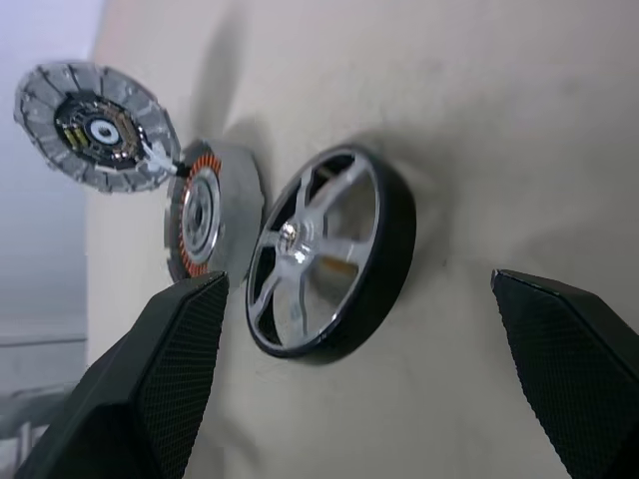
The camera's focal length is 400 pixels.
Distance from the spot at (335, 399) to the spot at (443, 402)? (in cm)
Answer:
~5.1 cm
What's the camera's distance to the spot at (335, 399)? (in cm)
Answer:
~15.7 cm
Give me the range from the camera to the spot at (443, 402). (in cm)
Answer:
~11.9 cm
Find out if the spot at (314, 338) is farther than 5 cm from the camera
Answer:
yep
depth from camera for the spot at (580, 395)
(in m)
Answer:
~0.069 m
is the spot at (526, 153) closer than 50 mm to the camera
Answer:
nope
